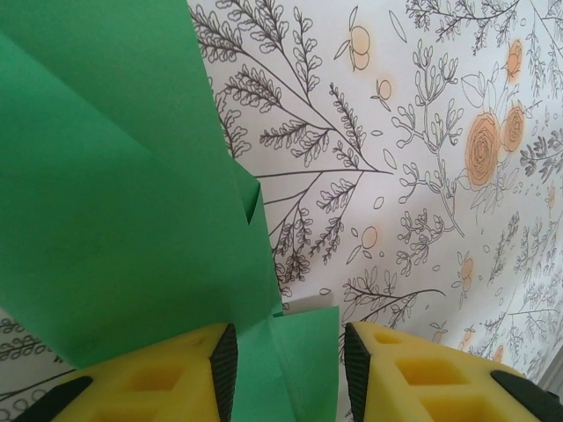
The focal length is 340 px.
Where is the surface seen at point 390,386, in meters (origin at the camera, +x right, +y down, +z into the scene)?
(0.019, 0.031, 0.060)

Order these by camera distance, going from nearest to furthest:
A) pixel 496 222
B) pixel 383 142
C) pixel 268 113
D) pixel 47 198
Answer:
pixel 47 198
pixel 268 113
pixel 383 142
pixel 496 222

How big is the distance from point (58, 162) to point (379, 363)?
0.073 meters

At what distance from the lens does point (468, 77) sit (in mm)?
160

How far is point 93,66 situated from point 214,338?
0.062m

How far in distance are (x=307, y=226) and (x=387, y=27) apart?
3.00 inches

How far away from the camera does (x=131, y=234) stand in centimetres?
7.5

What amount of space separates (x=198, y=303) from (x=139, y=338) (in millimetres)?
16

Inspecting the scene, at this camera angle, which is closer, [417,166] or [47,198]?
[47,198]

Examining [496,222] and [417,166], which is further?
[496,222]

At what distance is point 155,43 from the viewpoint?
0.071 meters

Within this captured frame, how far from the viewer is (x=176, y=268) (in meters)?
0.083

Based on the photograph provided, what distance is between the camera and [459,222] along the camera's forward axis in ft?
0.580

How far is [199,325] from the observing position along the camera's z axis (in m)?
0.091

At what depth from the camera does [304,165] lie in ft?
0.349

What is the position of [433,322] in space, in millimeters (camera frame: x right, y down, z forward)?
(77, 57, 176)

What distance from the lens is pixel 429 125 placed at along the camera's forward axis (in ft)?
0.479
